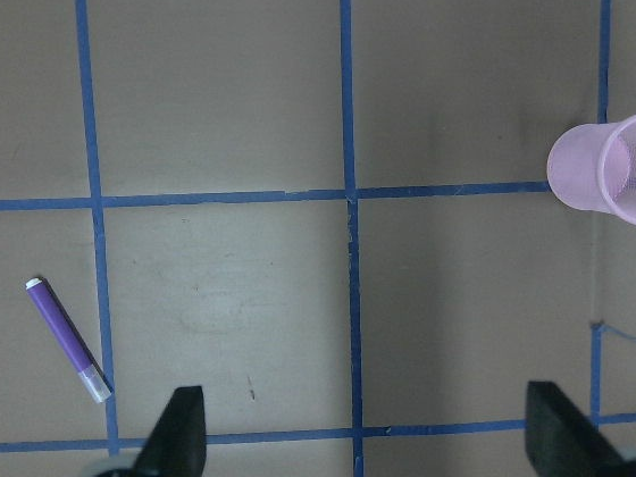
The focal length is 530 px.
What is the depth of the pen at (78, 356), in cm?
51.1
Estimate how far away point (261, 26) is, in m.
0.487
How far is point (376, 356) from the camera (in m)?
0.520
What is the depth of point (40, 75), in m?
0.485
